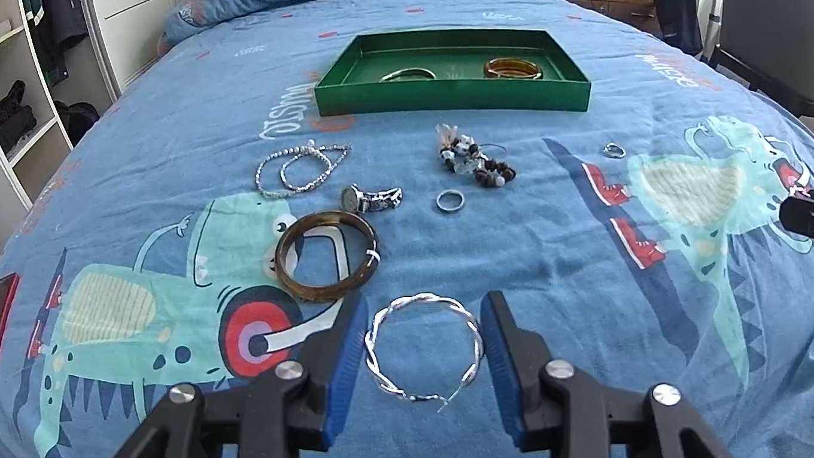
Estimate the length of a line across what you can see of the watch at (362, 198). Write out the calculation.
Real span: about 4.9 cm
Opposite edges: (340, 197), (400, 202)
Span in the image = sqrt((400 - 340)^2 + (202 - 197)^2) = 60 px
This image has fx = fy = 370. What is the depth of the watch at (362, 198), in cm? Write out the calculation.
Distance = focal length * real span / span in the image = 370 * 4.9 / 60 = 30.2 cm
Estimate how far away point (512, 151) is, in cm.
31.7
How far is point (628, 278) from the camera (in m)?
0.214
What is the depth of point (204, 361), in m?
0.192
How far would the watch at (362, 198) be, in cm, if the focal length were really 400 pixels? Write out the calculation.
Distance = focal length * real span / span in the image = 400 * 4.9 / 60 = 32.7 cm
